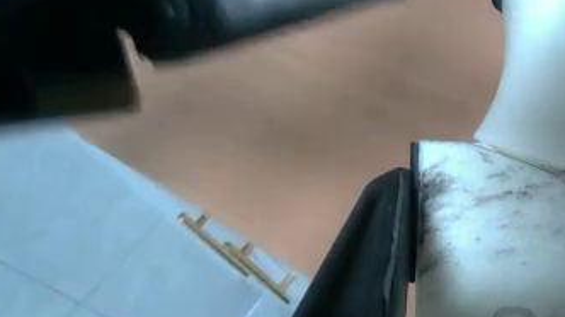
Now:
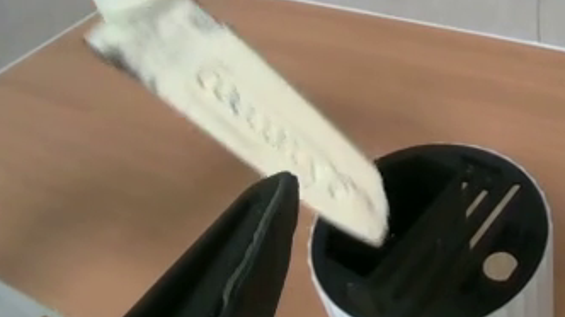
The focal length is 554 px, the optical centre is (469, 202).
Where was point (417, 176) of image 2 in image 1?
out of view
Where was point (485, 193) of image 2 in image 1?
out of view
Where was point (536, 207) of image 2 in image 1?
out of view
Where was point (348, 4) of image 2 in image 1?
out of view
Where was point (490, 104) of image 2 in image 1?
out of view
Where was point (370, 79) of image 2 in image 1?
out of view
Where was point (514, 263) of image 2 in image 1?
out of view
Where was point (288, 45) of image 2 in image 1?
out of view
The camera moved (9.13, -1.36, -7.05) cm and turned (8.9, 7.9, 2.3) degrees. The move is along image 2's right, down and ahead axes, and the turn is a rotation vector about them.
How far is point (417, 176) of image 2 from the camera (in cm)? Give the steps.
Match in image 1: out of view, so can't triangulate
Depth ≈ 36.8 cm
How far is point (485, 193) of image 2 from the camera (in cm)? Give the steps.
Match in image 1: out of view, so can't triangulate
Depth ≈ 34.6 cm
